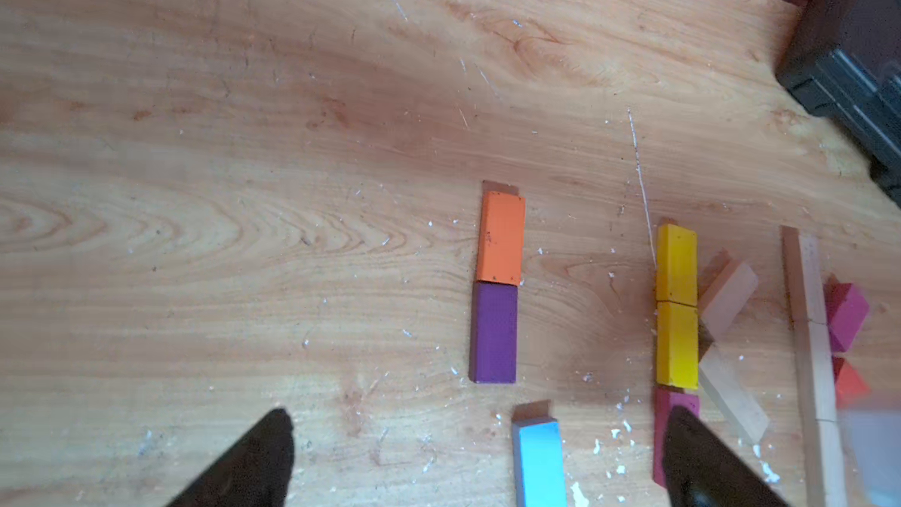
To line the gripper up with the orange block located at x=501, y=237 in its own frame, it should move 0.017 m right and 0.063 m down.
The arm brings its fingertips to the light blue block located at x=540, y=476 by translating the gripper 0.039 m right, 0.173 m down and 0.091 m forward.
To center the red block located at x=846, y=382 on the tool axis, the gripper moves 0.330 m right and 0.211 m down.
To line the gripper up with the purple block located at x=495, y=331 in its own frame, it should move 0.012 m right and 0.106 m down.
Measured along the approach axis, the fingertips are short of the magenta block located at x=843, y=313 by 0.229 m.
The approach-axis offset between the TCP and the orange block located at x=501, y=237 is 0.181 m.
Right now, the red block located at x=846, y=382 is 0.435 m from the gripper tips.
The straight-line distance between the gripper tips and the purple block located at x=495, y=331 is 0.176 m.
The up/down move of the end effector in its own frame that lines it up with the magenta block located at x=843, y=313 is 0.171 m down.
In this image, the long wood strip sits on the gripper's right.
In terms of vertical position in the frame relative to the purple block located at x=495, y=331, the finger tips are further down.
